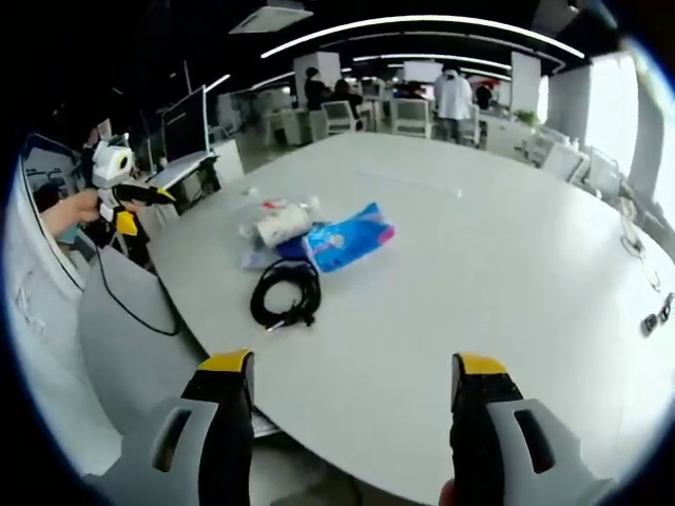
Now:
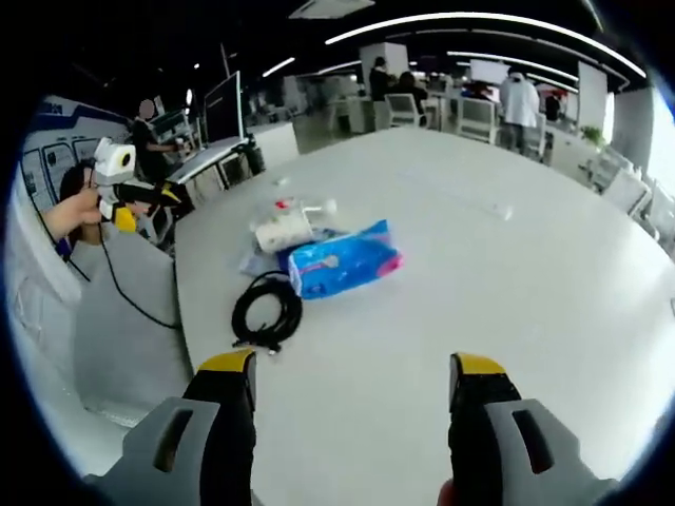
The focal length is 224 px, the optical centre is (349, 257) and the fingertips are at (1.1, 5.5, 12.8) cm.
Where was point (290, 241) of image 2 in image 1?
[291, 233]
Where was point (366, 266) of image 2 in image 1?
[368, 238]
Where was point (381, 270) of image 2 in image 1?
[381, 239]
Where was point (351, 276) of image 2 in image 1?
[358, 249]
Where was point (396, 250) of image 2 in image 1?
[389, 224]
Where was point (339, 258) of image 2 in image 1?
[344, 237]
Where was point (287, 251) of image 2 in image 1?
[289, 241]
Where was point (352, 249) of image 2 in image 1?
[353, 228]
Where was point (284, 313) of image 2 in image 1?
[305, 291]
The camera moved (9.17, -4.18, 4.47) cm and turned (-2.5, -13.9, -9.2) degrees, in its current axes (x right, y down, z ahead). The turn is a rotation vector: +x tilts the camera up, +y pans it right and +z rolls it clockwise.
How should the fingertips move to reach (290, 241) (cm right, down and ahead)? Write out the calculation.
Same point in image 1: (291, 233)
Lens distortion: small
Corrected for the turn = (291, 233) rotated by (2.5, 13.9, 9.2) degrees = (351, 219)
Parallax in x = 351 − 290 = 61 px
Pixels from centre = 351 − 349 = 2 px
Depth = (focal length × move right − pixels from centre × move ahead) / parallax = (224 × 9.17 − 2 × 4.47) / 61 = (2054.08 − 8.94) / 61 = 2045.14 / 61 = 33.5 cm
Right of the camera ≈ -9.0 cm
Down from the camera ≈ -2.4 cm
From the fingertips = (right, down, depth) − fingertips = (-9.0, -2.4, 33.5) − (1.1, 5.5, 12.8) = (-10.1, -7.9, 20.7) cm
Is that point where the fingertips would close? no
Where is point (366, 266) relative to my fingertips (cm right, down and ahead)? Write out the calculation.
Same point in image 1: (368, 238)
Lens distortion: small
Corrected for the turn = (368, 238) rotated by (2.5, 13.9, 9.2) degrees = (429, 235)
Parallax in x = 429 − 366 = 63 px
Pixels from centre = 429 − 349 = 80 px
Depth = (focal length × move right − pixels from centre × move ahead) / parallax = (224 × 9.17 − 80 × 4.47) / 63 = (2054.08 − 357.6) / 63 = 1696.48 / 63 = 26.9 cm
Right of the camera = (x − centre x) × depth / focal length = (366 − 349) × 26.9 / 224 = 2.0 cm
Down from the camera = (y − centre y) × depth / focal length = (266 − 257) × 26.9 / 224 = 1.1 cm
From the fingertips = (right, down, depth) − fingertips = (2.0, 1.1, 26.9) − (1.1, 5.5, 12.8) = (0.9, -4.4, 14.1) cm
Is that point where the fingertips would close? no
